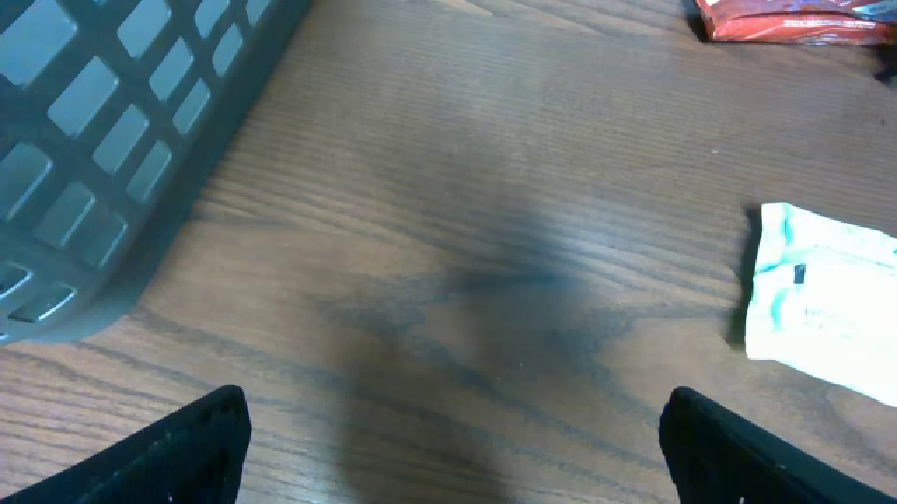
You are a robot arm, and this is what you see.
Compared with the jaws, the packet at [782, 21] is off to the right.
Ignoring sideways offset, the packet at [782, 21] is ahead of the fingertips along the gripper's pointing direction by 263 millimetres.
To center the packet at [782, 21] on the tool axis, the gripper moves 217 millimetres right and 79 millimetres up.
